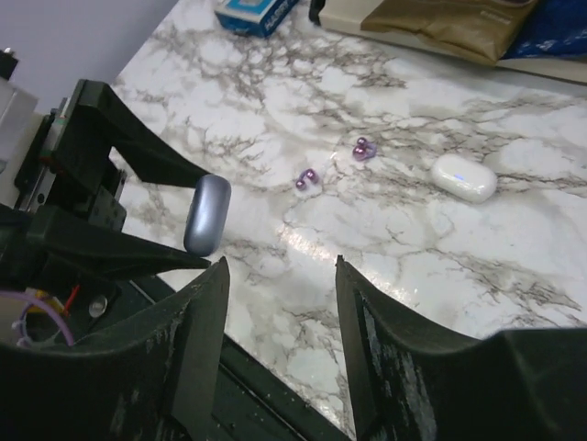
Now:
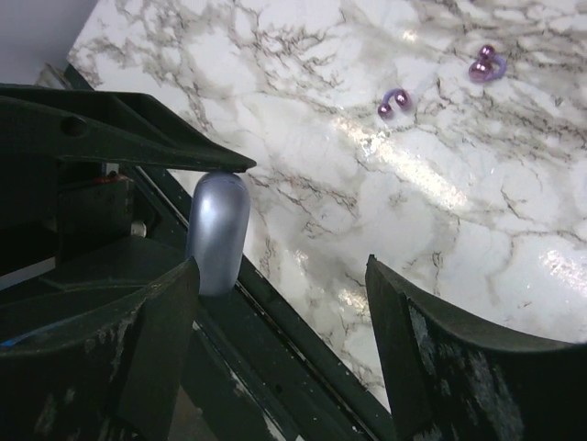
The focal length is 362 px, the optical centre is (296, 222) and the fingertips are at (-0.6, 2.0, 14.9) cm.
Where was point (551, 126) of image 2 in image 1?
[409, 182]
